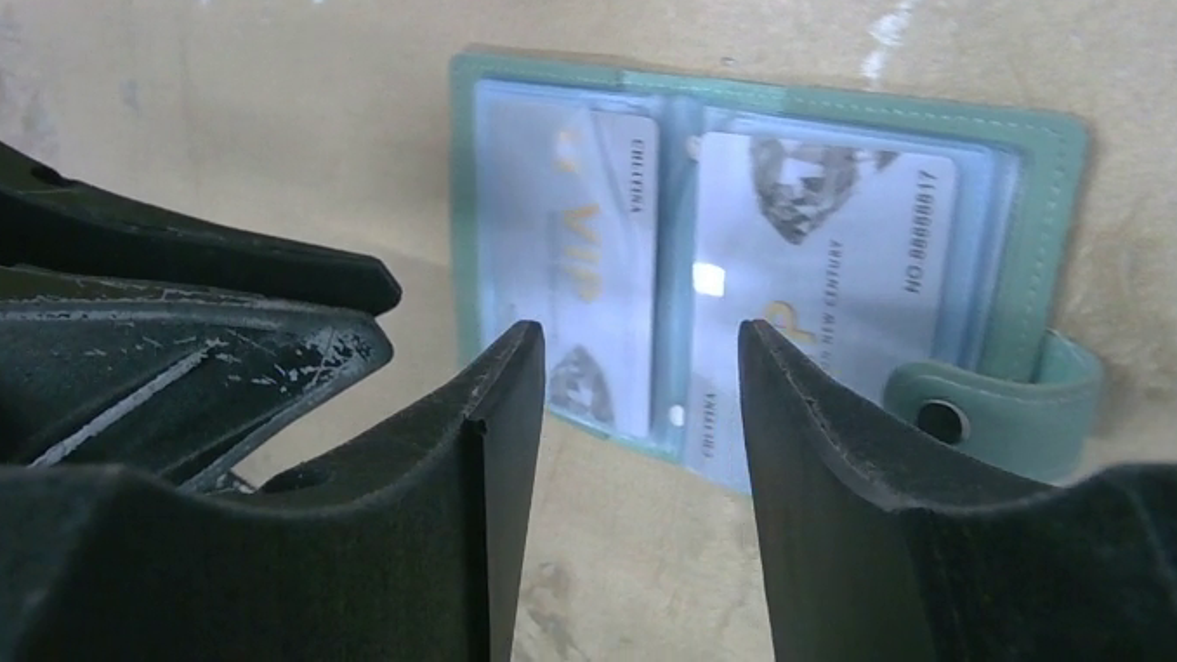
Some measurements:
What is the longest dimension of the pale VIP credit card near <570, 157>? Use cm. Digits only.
8.9
